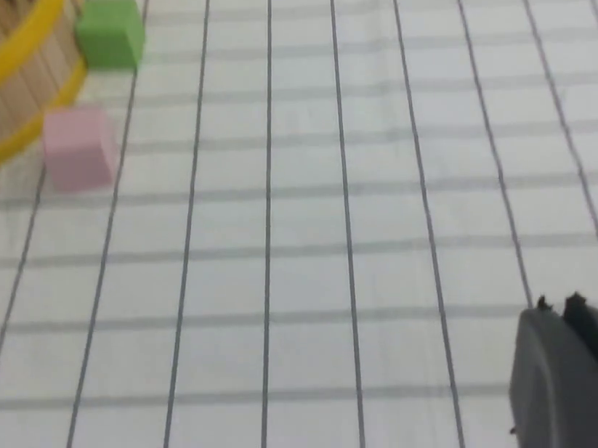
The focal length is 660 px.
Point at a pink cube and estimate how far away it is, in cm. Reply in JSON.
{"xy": [80, 147], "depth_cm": 38.8}
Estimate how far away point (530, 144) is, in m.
0.414
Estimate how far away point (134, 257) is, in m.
0.385
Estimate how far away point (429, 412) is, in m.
0.323
